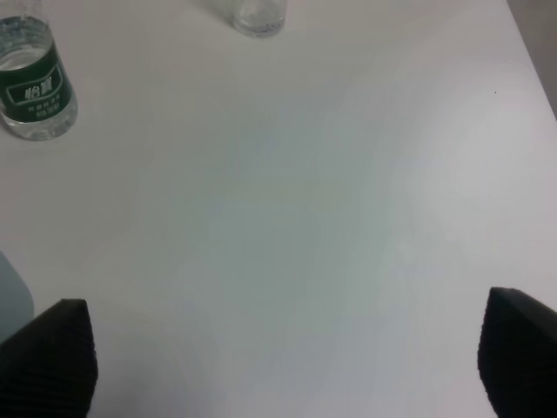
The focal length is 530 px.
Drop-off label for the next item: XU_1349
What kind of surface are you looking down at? It is a smooth, plain, pale tabletop.
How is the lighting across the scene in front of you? The lighting is soft and rather dim, with a pale, slightly brighter sheen toward the middle and right.
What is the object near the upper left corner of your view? It is a clear plastic bottle with a dark green label.
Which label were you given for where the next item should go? XU_1349
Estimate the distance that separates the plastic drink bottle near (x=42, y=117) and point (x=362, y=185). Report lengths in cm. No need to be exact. 22 centimetres.
